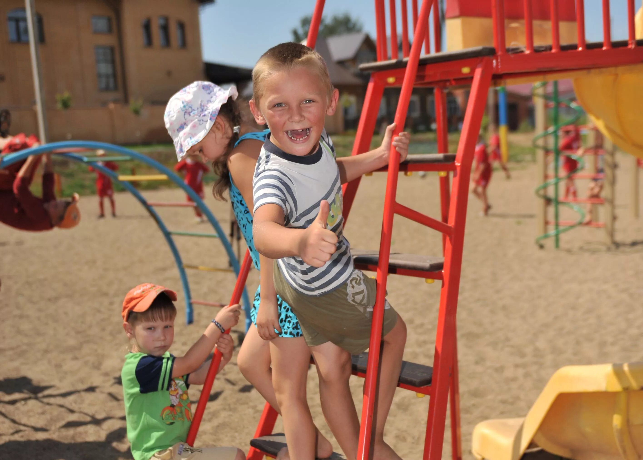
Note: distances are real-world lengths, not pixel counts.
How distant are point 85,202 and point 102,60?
15.7m

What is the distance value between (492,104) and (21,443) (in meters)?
26.8

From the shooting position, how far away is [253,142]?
7.03ft

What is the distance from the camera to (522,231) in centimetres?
1044

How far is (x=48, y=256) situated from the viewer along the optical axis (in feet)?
32.0

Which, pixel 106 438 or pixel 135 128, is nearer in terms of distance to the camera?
pixel 106 438

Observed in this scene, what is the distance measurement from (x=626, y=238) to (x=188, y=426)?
8.47m

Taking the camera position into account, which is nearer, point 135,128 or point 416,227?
point 416,227

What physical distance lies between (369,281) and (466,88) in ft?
6.70

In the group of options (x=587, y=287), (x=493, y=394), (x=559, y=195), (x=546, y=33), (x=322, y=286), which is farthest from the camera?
(x=559, y=195)

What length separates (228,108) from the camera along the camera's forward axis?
2.35 meters

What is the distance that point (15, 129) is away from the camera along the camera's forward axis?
22.4 metres

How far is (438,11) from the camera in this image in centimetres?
299

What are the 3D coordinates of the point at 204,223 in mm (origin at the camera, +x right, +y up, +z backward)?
(-2416, 136, -12625)

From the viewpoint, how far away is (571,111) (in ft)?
168

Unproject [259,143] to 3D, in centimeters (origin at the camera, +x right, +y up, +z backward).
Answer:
(-22, 30, -214)

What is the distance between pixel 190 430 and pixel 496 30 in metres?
2.06

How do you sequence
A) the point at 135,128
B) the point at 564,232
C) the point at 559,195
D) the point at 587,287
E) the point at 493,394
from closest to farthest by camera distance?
the point at 493,394 → the point at 587,287 → the point at 564,232 → the point at 559,195 → the point at 135,128

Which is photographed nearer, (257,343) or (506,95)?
(257,343)

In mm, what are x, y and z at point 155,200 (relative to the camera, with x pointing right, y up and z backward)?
(-4447, 805, -16453)

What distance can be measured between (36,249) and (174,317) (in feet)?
29.0

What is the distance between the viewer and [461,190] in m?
2.28

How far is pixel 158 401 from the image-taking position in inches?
98.5
